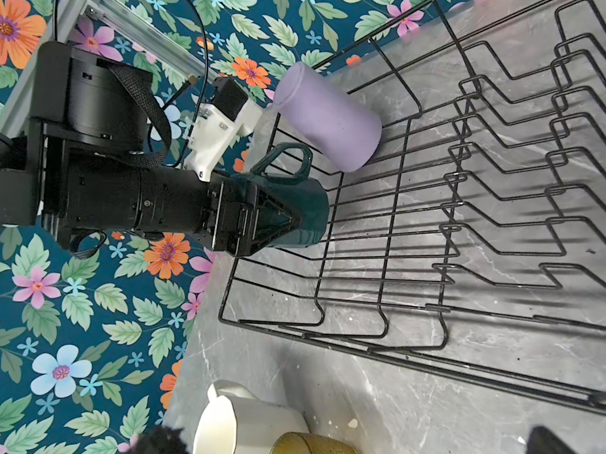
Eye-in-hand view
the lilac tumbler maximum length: 0.142 meters
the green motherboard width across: not visible
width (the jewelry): not visible
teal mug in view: yes
